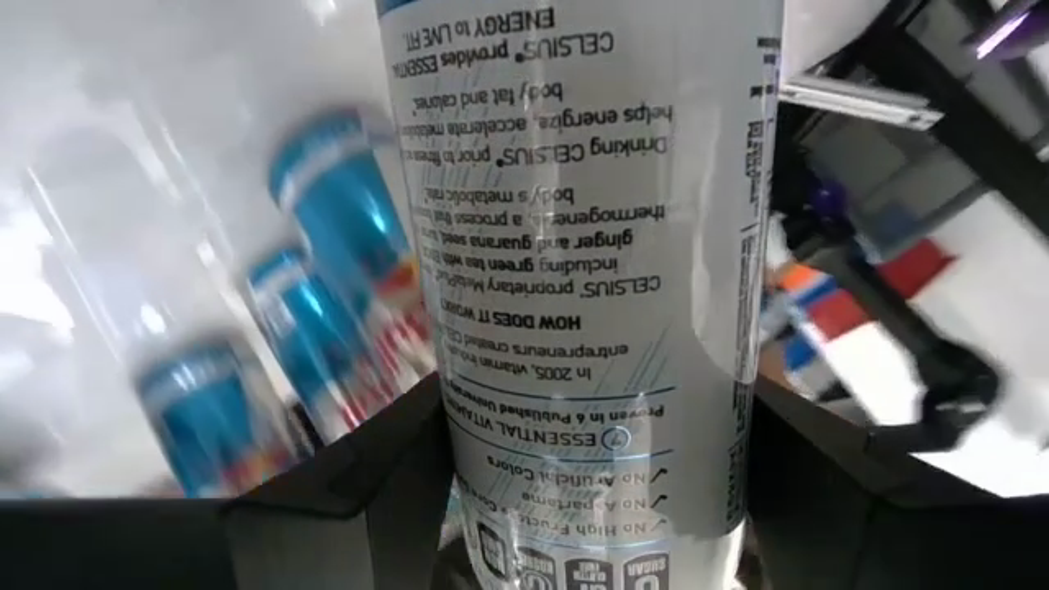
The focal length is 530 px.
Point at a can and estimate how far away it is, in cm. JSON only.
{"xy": [572, 213], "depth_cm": 6.1}
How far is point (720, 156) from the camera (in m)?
0.063
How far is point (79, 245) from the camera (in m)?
0.167
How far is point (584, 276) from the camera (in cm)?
6.4
